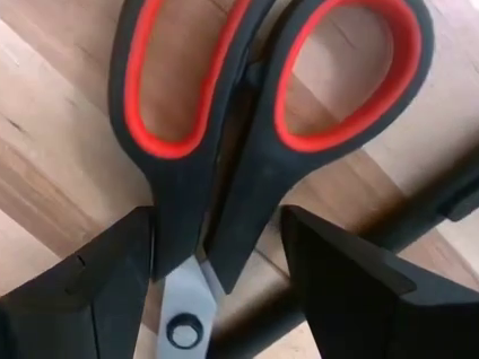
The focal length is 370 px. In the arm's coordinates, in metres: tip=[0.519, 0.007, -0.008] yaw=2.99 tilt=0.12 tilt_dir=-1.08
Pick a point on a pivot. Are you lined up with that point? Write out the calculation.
Pivot: at (184, 331)
Where the gripper would land: (223, 220)
Offset right in the picture ≈ -0.011 m
Offset up in the picture ≈ -0.030 m
Picture right, in the arm's axes = (cos(yaw), sin(yaw)) = (cos(2.99), sin(2.99)) = (-0.989, 0.151)
Picture up, in the arm's axes = (-sin(yaw), cos(yaw)) = (-0.151, -0.989)
Move = offset right × picture right + offset up × picture up = -0.011 × (-0.989, 0.151) + (-0.030) × (-0.151, -0.989) = (0.015, 0.028) m
New position = tip + move = (0.519, 0.007) + (0.015, 0.028) = (0.534, 0.035) m
Length of the move = √(0.015² + 0.028²) = 0.032 m
Lined up (within 0.02 m)? 0.032 ≥ 0.02, so no
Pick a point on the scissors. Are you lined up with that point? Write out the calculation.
Scissors: at (255, 122)
Where the gripper would land: (223, 220)
Offset right in the picture ≈ 0.006 m
Offset up in the picture ≈ 0.031 m
Picture right, in the arm's axes = (cos(yaw), sin(yaw)) = (cos(2.99), sin(2.99)) = (-0.989, 0.151)
Picture up, in the arm's axes = (-sin(yaw), cos(yaw)) = (-0.151, -0.989)
Move = offset right × picture right + offset up × picture up = 0.006 × (-0.989, 0.151) + 0.031 × (-0.151, -0.989) = (-0.011, -0.030) m
New position = tip + move = (0.519, 0.007) + (-0.011, -0.030) = (0.508, -0.023) m
Length of the move = √((-0.011)² + (-0.030)²) = 0.032 m
Lined up (within 0.02 m)? 0.032 ≥ 0.02, so no
